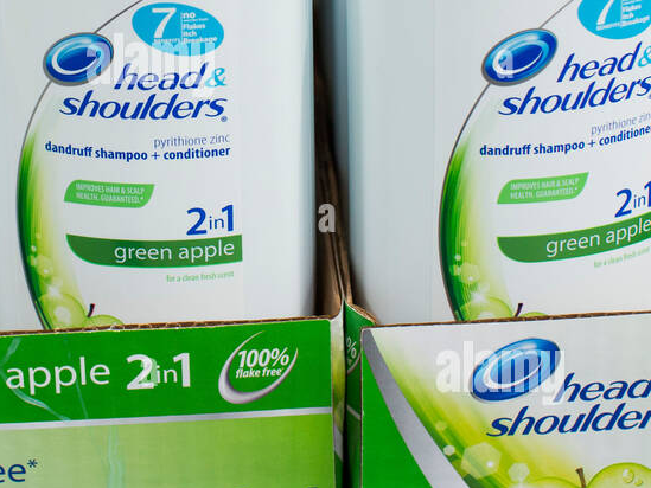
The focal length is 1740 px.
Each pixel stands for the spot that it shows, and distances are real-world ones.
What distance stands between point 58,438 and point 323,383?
0.12 metres

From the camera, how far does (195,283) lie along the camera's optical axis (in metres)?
0.87

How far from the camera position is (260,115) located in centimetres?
84

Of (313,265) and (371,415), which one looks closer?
(371,415)

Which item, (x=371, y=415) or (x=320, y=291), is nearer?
(x=371, y=415)

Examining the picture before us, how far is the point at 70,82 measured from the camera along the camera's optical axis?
2.68 ft

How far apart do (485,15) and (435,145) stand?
0.07 meters

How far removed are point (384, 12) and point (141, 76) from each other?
0.40ft

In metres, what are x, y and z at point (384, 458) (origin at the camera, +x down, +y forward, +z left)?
(0.10, 0.80, -0.03)

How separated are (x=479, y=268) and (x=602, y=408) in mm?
107

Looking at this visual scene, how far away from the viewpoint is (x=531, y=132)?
0.83 meters

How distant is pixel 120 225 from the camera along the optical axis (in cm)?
85

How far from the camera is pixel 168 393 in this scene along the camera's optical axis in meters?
0.79

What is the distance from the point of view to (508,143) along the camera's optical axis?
0.84 metres

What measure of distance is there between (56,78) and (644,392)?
0.30 m

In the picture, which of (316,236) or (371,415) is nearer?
(371,415)

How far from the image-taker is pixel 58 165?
33.0 inches

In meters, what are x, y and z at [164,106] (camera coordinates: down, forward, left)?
(-0.07, 0.82, 0.08)

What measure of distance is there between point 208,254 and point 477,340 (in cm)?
15

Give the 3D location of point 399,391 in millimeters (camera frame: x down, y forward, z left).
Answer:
(65, 783, -32)

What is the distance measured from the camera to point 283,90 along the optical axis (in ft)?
2.78
